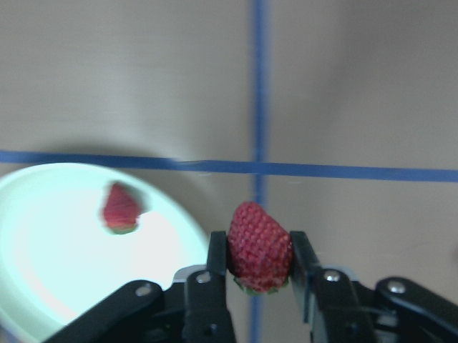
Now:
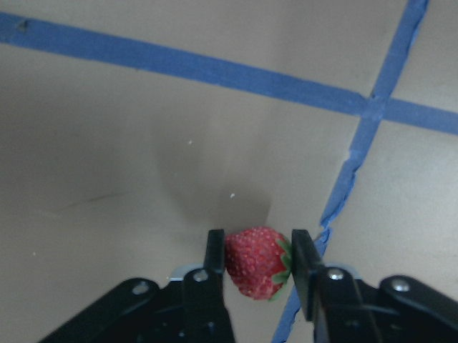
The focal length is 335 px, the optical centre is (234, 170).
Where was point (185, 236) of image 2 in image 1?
[433, 260]
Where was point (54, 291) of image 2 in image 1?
hidden
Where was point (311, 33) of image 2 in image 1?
out of view
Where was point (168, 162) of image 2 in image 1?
[427, 221]
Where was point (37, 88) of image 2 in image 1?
[368, 194]
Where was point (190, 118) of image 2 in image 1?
[441, 198]
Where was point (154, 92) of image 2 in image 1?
[423, 188]
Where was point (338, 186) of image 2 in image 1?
out of view
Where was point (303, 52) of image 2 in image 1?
out of view
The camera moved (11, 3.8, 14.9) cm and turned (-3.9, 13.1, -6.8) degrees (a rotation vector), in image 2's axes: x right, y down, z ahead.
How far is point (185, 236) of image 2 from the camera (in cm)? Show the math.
In image 1: (433, 260)
Lens distortion: small
With the camera's turn undone = (433, 260) rotated by (3.9, -13.1, 6.8) degrees = (329, 245)
Disparity in x = 329 - 185 = 144 px
Pixels from centre = 329 - 234 = 95 px
Depth = (focal length · move right - pixels from centre · move ahead) / disparity = (335 · 11 - 95 · 14.9) / 144 = (3685 - 1415.5) / 144 = 2269.5 / 144 = 15.8 cm
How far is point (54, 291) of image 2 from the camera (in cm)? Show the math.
In image 1: hidden, so can't triangulate
Depth by eye ≈ 15.8 cm
